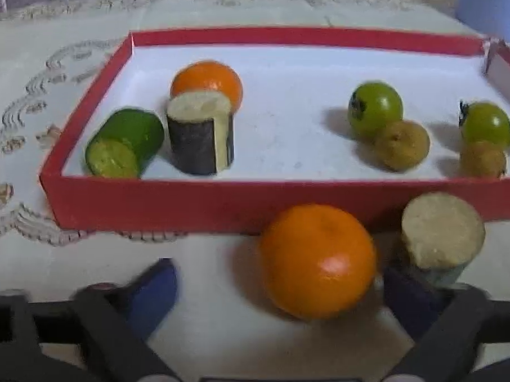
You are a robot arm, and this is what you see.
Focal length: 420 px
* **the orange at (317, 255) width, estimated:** 41 millimetres
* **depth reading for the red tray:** 333 millimetres
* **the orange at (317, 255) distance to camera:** 139 millimetres
